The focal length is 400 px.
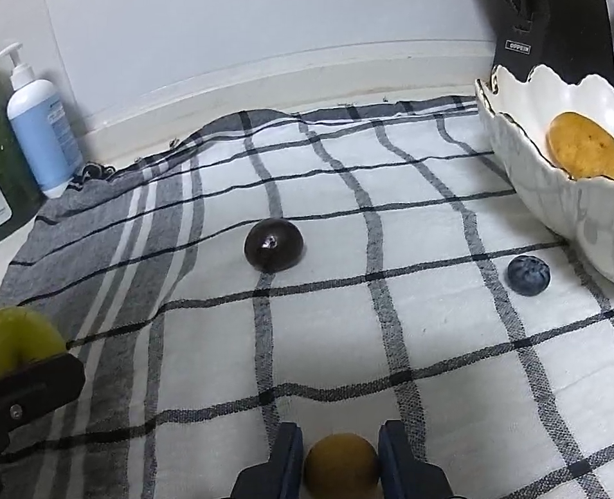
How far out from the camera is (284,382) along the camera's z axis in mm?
148

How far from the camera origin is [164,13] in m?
0.367

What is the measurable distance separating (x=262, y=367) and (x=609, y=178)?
0.495ft

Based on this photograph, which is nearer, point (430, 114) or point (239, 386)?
point (239, 386)

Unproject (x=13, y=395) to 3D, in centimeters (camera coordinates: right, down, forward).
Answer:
(-9.7, 4.1, 9.7)

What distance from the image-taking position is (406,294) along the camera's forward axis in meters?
0.177

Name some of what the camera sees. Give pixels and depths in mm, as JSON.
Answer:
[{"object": "small matte blue blueberry", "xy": [528, 274], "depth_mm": 160}, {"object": "small round dull-yellow fruit", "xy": [341, 462], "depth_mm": 101}]

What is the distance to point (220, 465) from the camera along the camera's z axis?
0.402 ft

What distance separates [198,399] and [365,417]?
0.067m

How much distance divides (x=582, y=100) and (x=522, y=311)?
9.20 inches

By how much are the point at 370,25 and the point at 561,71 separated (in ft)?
0.749

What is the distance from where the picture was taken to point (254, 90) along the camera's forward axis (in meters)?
0.431

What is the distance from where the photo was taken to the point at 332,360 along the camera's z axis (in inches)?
6.01

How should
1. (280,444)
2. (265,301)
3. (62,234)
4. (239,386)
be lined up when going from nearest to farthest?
1. (280,444)
2. (239,386)
3. (265,301)
4. (62,234)

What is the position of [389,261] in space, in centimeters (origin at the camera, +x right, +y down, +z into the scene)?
(4.1, 0.5, 19.6)

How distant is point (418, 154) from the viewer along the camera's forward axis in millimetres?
296

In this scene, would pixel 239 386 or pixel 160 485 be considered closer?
pixel 160 485

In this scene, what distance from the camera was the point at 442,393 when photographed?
13.2 centimetres
